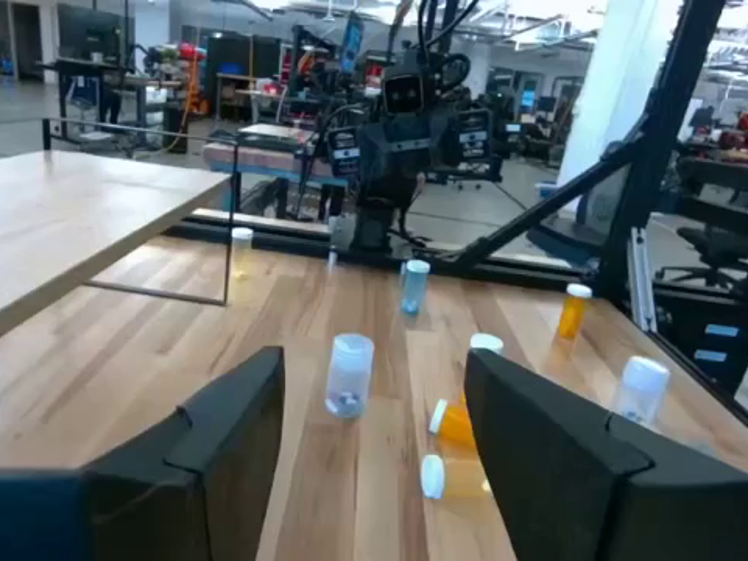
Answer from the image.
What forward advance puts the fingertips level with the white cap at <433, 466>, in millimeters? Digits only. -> 176
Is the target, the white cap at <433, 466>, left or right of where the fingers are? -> right
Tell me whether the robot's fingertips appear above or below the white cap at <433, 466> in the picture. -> above
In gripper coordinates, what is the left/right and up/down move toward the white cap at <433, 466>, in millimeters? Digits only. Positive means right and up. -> 52, -172
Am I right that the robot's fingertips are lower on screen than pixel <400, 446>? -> no
